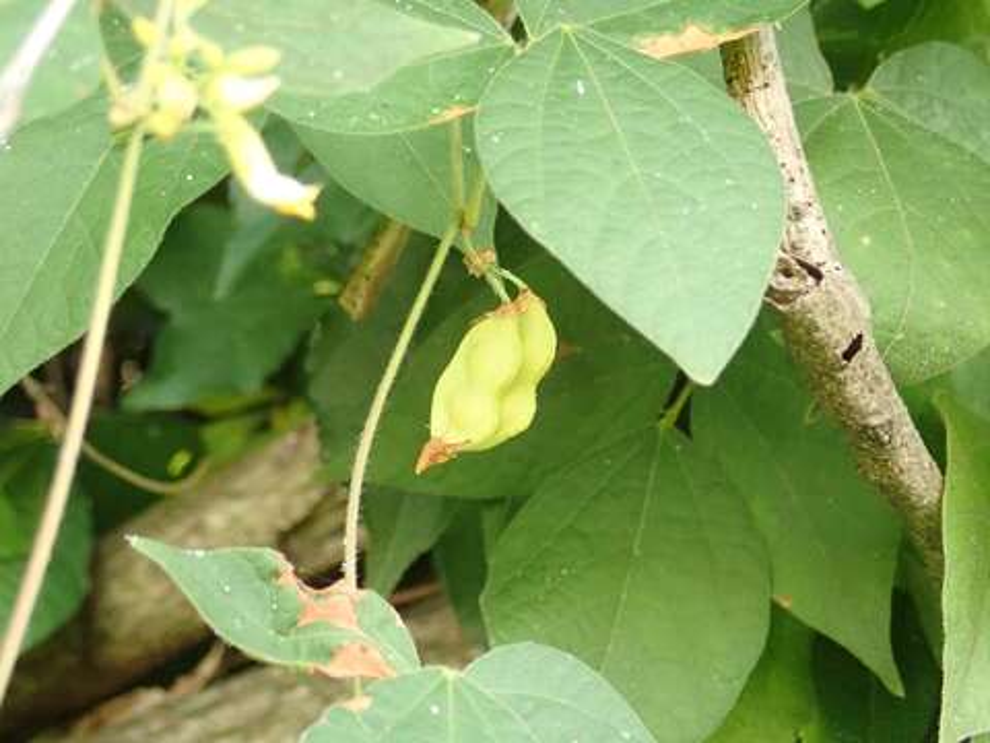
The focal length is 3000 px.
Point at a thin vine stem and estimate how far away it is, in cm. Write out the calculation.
Pixel: (382, 399)
Opposite edges: (345, 580), (456, 221)
Size in pixels = sqrt((456 - 345)**2 + (580 - 221)**2) = 376 px
True size ~ 3.6 cm
Depth = focal length * true size / size in pixels = 3000 * 3.6 / 376 = 28.7 cm
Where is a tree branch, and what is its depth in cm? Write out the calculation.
Pixel: (834, 312)
Opposite edges: (739, 40), (933, 576)
Size in pixels = sqrt((933 - 739)**2 + (576 - 40)**2) = 570 px
True size ~ 5.8 cm
Depth = focal length * true size / size in pixels = 3000 * 5.8 / 570 = 30.5 cm
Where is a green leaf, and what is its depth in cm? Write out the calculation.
Pixel: (805, 500)
Opposite edges: (739, 356), (900, 690)
Size in pixels = sqrt((900 - 739)**2 + (690 - 356)**2) = 371 px
True size ~ 4.3 cm
Depth = focal length * true size / size in pixels = 3000 * 4.3 / 371 = 34.8 cm
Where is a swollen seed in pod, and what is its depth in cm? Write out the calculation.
Pixel: (491, 380)
Opposite edges: (421, 471), (541, 300)
Size in pixels = sqrt((541 - 421)**2 + (471 - 300)**2) = 209 px
True size ~ 2.1 cm
Depth = focal length * true size / size in pixels = 3000 * 2.1 / 209 = 30.1 cm
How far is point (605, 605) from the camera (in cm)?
33.4
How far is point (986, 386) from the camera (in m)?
0.349
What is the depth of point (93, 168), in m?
0.302
